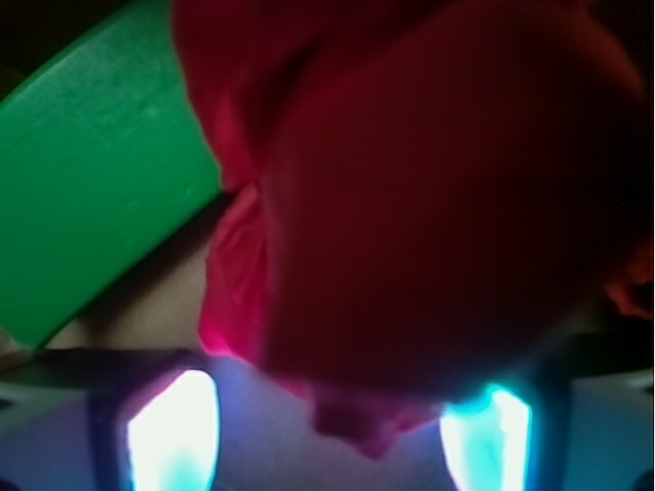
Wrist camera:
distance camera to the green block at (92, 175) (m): 0.067
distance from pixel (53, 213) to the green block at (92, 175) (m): 0.011
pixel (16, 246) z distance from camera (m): 0.064
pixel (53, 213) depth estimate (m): 0.066
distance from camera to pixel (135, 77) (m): 0.067
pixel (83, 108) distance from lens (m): 0.065
